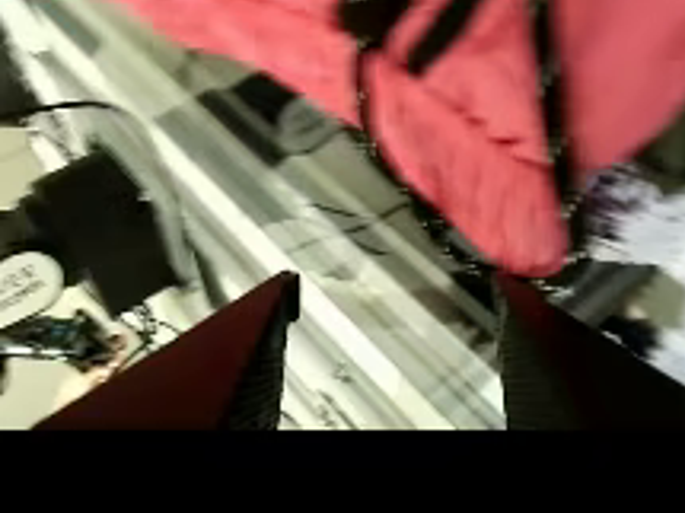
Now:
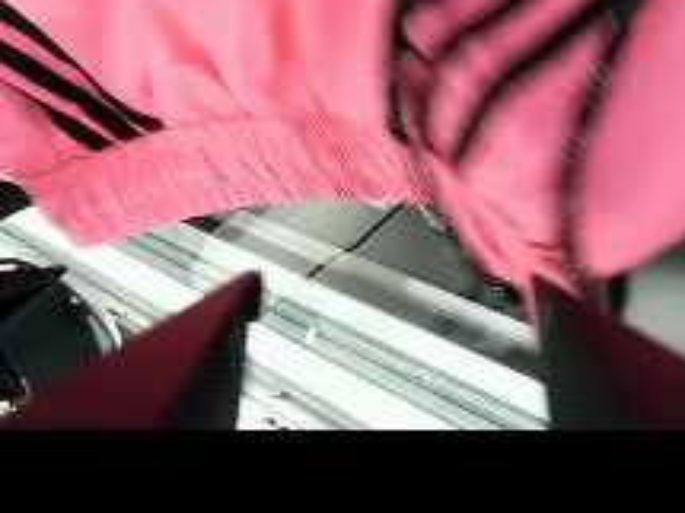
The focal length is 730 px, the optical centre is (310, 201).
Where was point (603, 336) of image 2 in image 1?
on the gripper
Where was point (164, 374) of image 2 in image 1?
on the gripper
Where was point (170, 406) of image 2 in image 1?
on the gripper
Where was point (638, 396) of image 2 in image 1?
on the gripper
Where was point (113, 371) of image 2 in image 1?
on the gripper
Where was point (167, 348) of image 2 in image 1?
on the gripper
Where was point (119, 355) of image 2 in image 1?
on the gripper
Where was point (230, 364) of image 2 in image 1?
on the gripper
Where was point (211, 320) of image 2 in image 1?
on the gripper
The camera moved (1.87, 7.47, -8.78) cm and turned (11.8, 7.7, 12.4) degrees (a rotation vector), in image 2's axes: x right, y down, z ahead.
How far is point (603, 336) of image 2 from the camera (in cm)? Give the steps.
In image 1: it moves with the camera, so can't triangulate
Estimated depth ≈ 12.9 cm
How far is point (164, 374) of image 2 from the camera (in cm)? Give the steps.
In image 1: it moves with the camera, so can't triangulate
Estimated depth ≈ 11.5 cm
